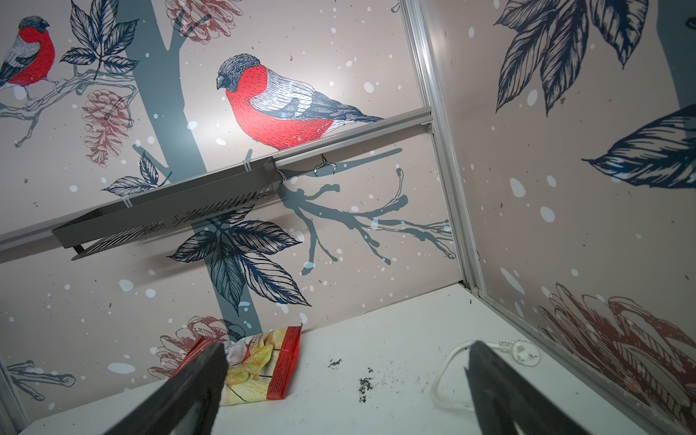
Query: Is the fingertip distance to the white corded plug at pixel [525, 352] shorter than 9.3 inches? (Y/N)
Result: N.
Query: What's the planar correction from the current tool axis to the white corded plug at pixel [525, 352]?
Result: Right: 10.5 inches, down: 9.7 inches.
